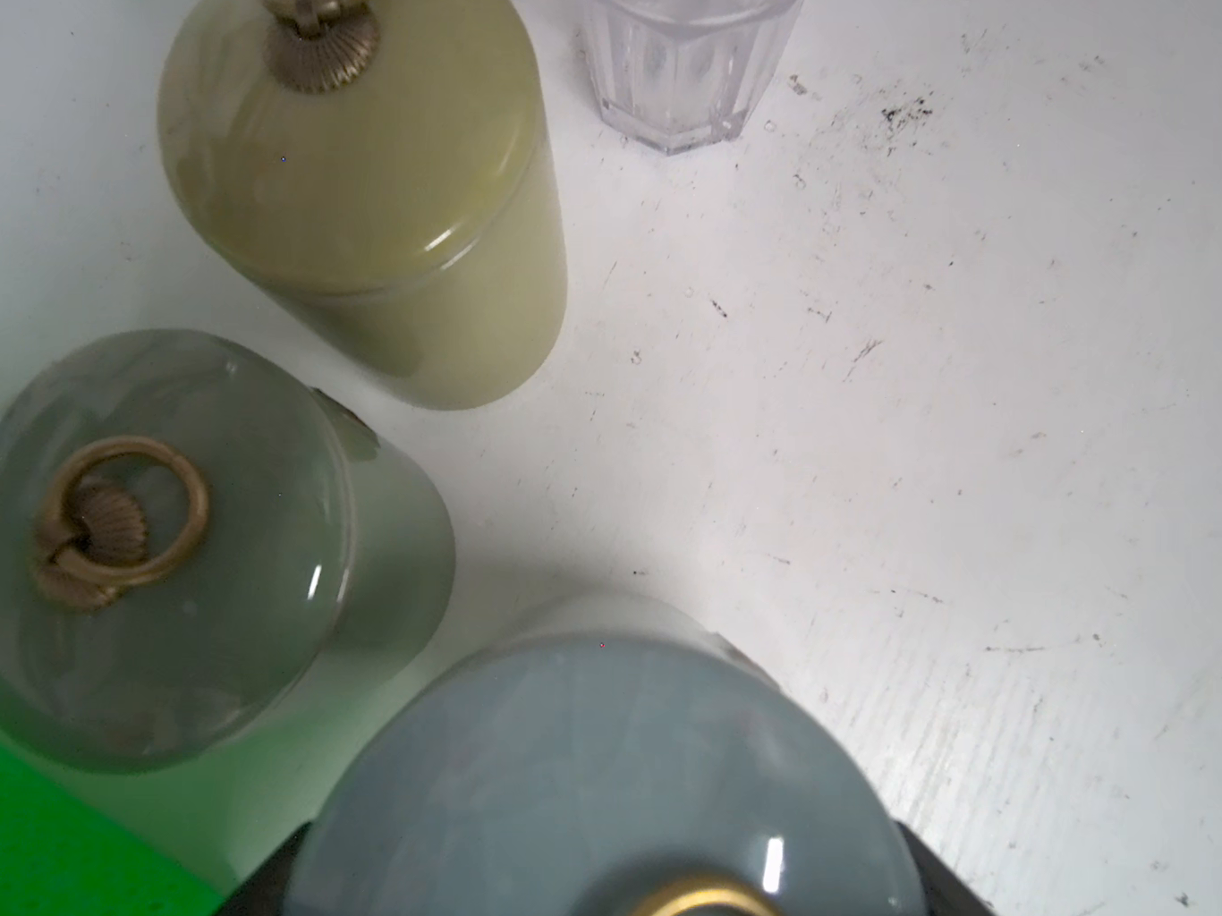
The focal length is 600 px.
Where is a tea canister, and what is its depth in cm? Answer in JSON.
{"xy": [544, 741], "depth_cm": 7.0}
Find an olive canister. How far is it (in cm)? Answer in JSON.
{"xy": [357, 195], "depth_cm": 11.4}
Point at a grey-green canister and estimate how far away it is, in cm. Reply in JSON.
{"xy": [152, 556], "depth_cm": 10.2}
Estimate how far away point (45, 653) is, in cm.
10.3
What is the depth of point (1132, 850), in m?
0.177
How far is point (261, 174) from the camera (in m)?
0.114
